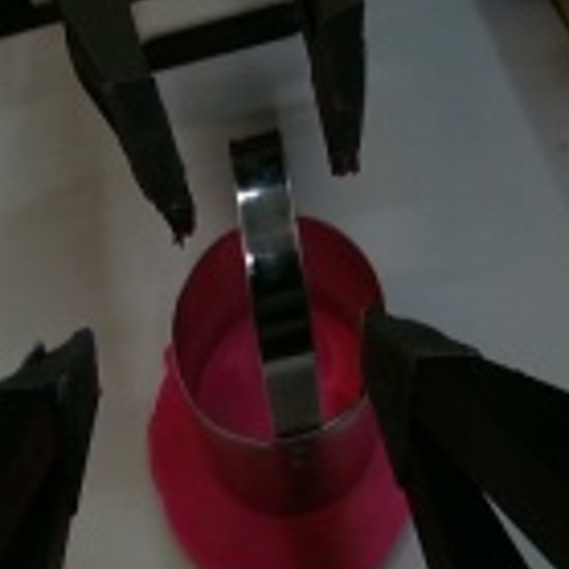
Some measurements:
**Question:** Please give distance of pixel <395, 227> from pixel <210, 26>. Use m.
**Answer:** I'd say 0.124 m.

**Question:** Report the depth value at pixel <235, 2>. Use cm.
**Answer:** 30.7 cm, roughly.

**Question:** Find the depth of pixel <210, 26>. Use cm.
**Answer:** Somewhere near 30.1 cm.

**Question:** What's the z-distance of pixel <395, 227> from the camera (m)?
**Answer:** It's roughly 0.238 m from the lens.

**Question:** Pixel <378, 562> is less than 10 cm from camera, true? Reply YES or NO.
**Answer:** NO

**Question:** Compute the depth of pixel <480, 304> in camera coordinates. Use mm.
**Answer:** About 219 mm from the camera.

